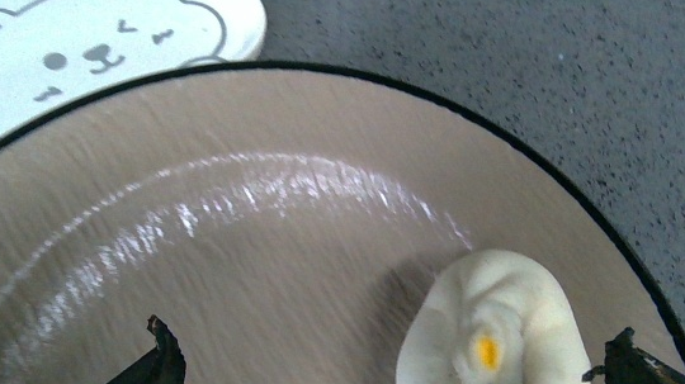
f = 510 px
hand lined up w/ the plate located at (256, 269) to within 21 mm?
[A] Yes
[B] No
B
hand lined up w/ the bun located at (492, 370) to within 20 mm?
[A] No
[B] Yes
A
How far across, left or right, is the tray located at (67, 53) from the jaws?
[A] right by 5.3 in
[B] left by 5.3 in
B
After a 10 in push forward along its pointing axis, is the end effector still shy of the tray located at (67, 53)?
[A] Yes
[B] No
B
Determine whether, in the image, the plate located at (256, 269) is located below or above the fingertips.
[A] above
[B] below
A
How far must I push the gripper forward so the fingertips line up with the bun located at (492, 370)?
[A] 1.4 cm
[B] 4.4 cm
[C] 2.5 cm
A
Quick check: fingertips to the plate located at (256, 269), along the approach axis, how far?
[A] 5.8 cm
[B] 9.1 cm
A
